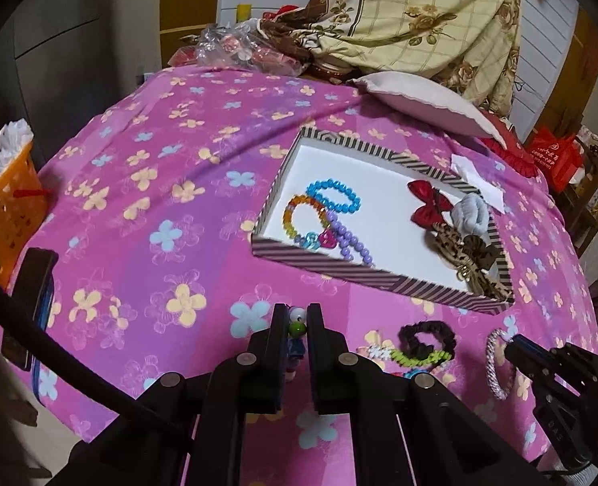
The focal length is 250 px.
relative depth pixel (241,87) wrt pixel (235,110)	0.083 metres
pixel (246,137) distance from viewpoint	0.351 metres
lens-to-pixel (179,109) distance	0.434 metres
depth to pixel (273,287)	0.236 metres
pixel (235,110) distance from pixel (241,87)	0.151 metres
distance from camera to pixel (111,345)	0.170 metres
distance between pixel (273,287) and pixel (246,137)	0.242 metres
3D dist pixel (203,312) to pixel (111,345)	0.105 metres
